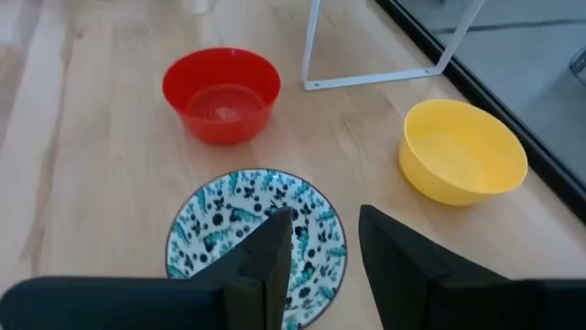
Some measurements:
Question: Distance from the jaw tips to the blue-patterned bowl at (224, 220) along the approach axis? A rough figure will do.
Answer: ~115 mm.

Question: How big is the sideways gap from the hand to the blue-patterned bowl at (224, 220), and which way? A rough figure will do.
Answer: Left 67 mm.

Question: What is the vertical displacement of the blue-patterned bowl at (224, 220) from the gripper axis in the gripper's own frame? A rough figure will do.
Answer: Down 69 mm.

